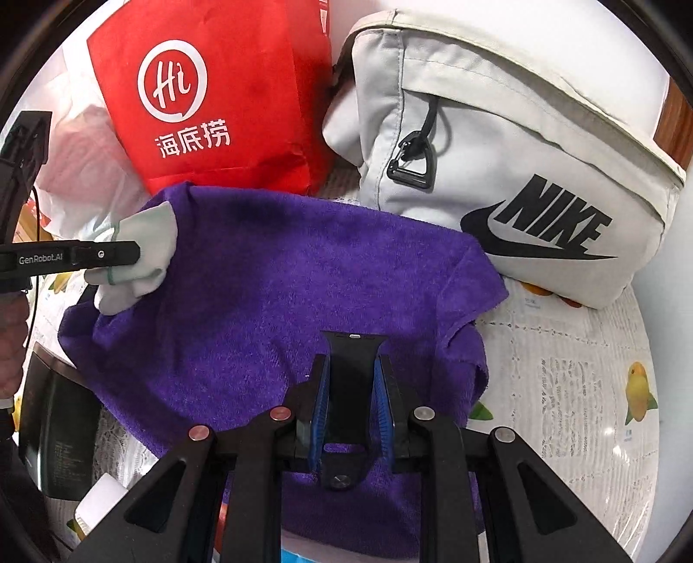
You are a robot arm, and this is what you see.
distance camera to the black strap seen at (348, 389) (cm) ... 11
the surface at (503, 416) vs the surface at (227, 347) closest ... surface at (503, 416)
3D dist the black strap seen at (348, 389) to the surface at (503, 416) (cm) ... 11
